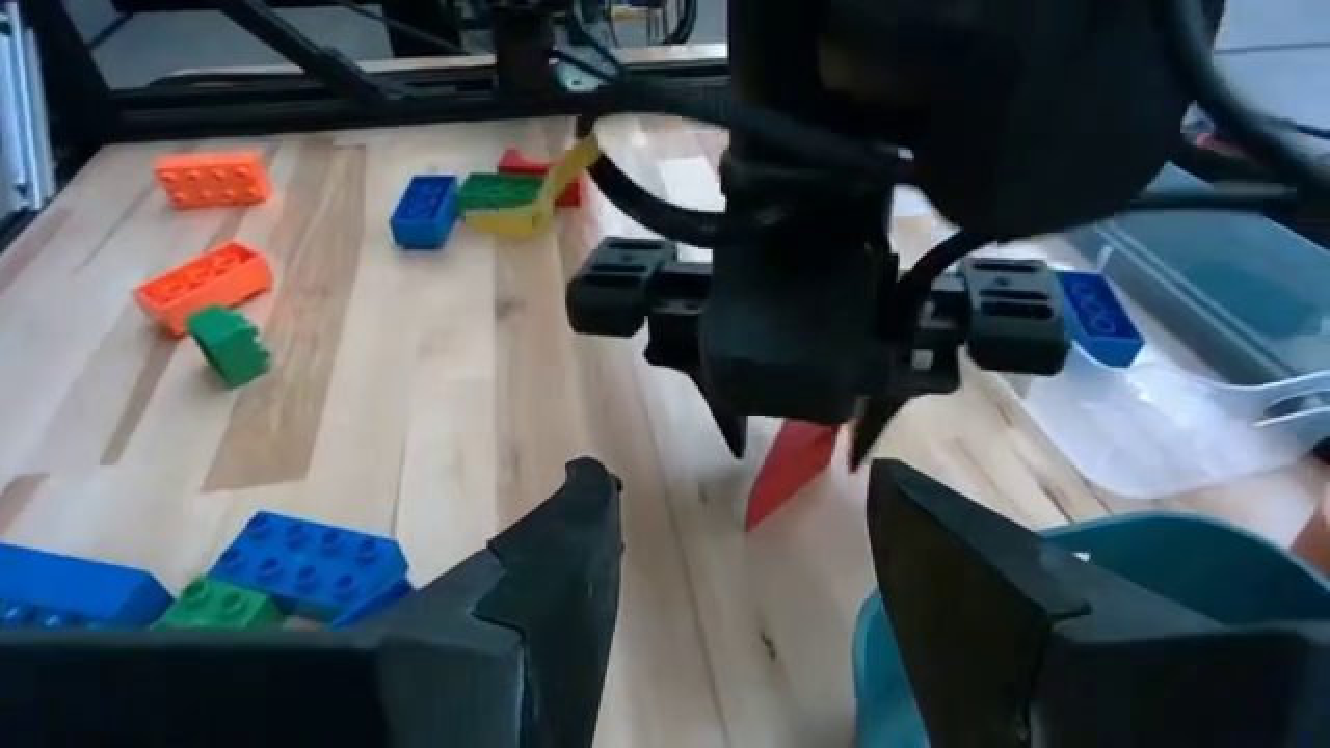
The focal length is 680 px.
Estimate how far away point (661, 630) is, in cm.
26.5
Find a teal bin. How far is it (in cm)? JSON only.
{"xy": [1185, 553], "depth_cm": 21.5}
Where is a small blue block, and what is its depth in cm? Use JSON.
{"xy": [422, 219], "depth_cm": 44.7}
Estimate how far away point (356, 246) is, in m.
0.460
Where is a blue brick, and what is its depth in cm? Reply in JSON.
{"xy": [321, 564], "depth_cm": 26.0}
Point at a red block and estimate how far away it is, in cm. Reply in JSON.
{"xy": [805, 439], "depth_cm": 30.0}
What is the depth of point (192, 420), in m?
0.340
